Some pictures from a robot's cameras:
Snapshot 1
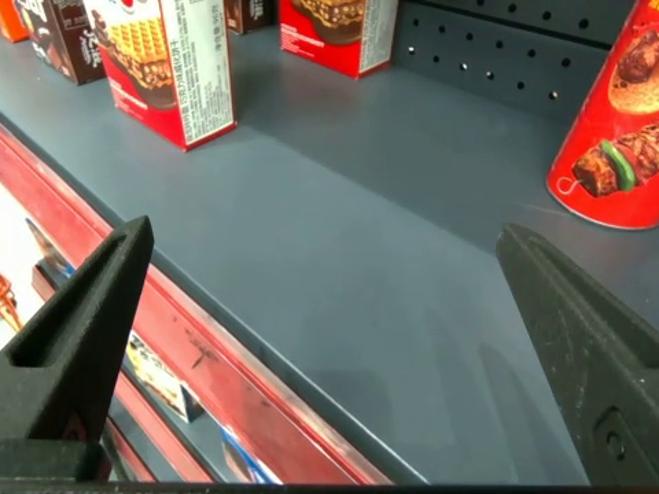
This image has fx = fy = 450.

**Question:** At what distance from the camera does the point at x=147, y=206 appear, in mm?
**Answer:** 270

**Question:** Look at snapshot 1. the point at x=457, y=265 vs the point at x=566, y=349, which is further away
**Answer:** point at x=457, y=265

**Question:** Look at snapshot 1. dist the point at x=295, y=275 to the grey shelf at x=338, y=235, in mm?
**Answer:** 38

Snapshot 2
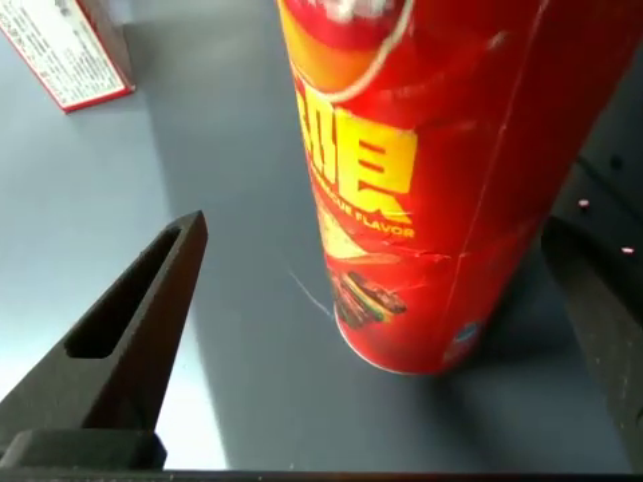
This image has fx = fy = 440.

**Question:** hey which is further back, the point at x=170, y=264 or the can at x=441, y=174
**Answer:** point at x=170, y=264

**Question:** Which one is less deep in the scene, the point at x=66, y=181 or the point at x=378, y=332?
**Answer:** point at x=378, y=332

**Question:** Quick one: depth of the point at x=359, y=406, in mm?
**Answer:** 186

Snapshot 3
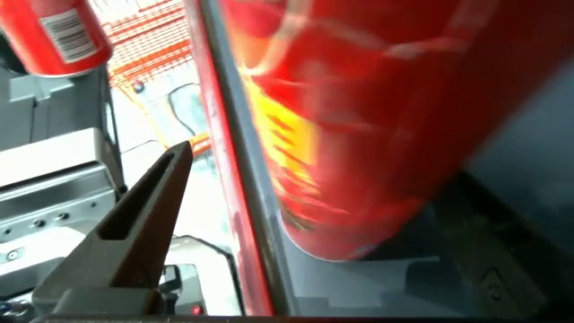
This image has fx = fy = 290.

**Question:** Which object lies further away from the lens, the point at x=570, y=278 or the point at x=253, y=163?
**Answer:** point at x=253, y=163

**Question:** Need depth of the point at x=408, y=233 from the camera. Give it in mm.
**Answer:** 176

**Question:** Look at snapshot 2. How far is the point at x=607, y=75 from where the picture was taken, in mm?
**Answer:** 66

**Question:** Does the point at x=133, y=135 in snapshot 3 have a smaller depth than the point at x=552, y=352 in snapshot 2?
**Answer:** No

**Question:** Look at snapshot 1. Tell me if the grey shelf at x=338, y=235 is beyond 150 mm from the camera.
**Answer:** Yes

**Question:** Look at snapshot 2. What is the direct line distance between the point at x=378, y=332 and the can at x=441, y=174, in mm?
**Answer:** 86

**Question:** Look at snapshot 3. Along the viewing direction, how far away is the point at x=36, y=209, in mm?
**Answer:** 331

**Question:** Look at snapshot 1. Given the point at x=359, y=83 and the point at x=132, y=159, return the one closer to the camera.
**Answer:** point at x=132, y=159

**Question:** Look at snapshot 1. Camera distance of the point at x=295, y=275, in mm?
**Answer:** 238

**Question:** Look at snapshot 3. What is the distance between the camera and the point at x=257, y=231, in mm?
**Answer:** 186

